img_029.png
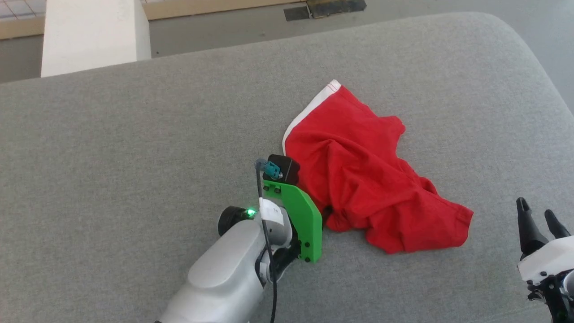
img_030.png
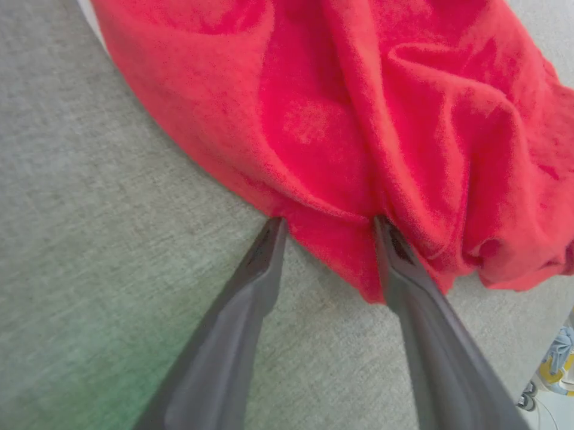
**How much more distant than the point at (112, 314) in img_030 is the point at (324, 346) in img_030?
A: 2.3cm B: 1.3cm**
A

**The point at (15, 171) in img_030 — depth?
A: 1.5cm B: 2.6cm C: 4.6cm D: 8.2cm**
D

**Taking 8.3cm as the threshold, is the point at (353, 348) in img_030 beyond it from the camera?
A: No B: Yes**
B

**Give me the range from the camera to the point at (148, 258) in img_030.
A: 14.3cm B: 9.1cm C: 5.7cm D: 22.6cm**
B

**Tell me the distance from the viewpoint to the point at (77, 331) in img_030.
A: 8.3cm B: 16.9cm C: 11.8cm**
A

